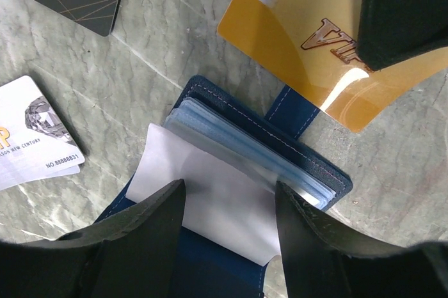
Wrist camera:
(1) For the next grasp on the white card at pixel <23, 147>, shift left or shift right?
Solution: left
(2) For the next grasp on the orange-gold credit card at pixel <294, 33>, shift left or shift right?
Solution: right
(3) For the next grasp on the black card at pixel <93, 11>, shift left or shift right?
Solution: left
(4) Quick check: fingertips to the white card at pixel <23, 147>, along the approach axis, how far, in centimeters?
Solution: roughly 2.5 cm
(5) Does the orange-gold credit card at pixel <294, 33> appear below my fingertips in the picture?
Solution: no
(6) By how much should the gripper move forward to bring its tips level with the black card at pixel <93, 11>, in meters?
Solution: roughly 0.050 m
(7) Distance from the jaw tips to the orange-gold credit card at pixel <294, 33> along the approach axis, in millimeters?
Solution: roughly 33 mm
